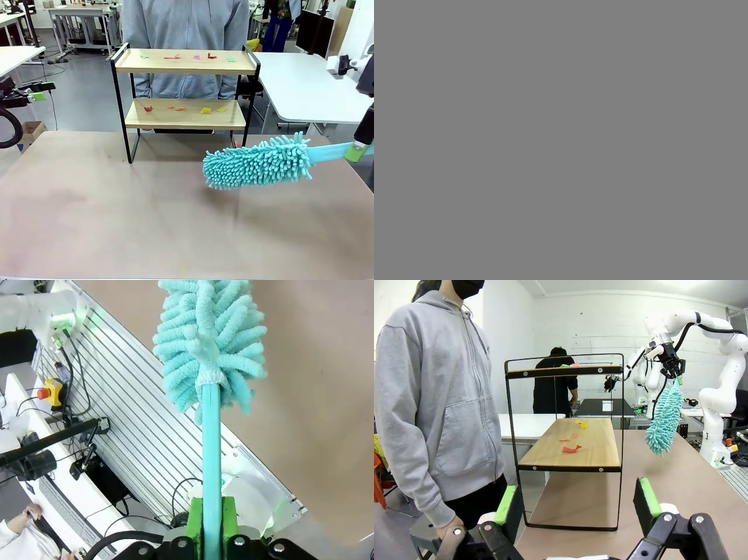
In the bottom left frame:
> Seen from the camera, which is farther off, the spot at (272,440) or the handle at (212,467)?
The spot at (272,440).
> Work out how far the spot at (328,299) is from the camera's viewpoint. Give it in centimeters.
About 30.6 centimeters.
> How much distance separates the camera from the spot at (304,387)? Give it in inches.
About 14.3 inches.
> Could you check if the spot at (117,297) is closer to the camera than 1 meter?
Yes.
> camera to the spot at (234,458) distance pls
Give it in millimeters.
About 612 millimeters.
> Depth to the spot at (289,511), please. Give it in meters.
About 0.578 meters.
